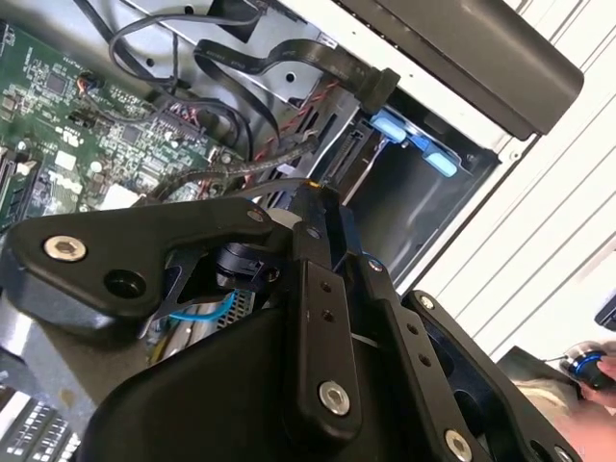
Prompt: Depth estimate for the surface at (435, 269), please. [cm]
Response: around 39.4 centimetres

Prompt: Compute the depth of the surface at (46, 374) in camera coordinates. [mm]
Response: around 65 millimetres

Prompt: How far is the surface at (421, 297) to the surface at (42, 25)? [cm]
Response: around 31.9 centimetres

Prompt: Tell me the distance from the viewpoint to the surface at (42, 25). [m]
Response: around 0.271 metres

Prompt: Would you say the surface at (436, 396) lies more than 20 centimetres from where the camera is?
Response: no

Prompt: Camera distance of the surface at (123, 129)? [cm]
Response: around 29.4 centimetres

